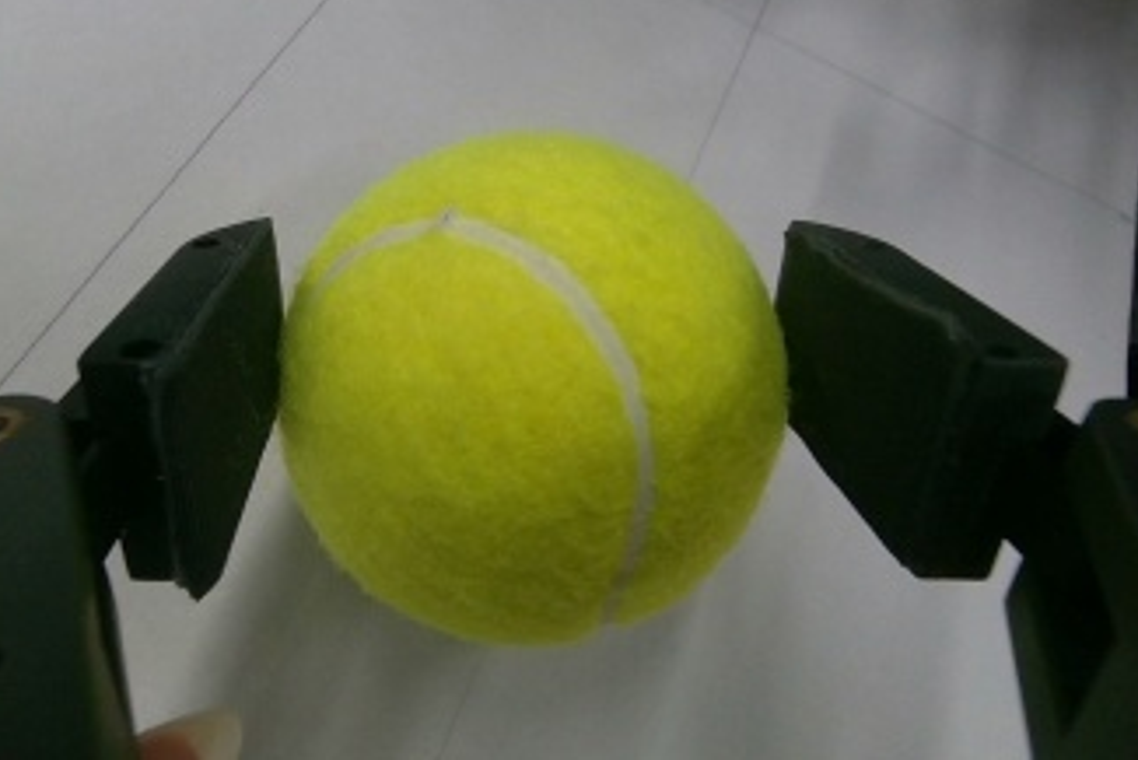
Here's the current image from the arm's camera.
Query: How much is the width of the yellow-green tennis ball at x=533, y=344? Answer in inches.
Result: 2.5 inches.
